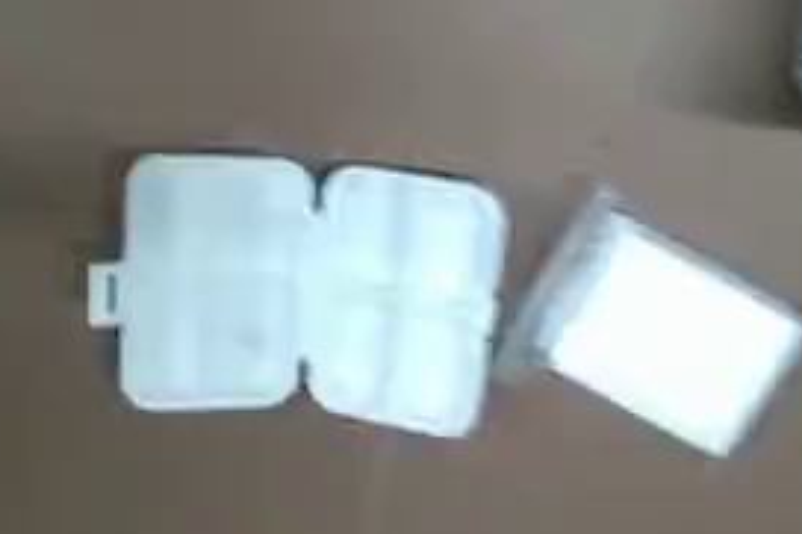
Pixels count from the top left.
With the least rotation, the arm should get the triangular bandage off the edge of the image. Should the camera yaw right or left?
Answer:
left
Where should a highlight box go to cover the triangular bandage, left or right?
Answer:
right
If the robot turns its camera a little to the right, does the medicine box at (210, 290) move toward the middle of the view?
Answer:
no
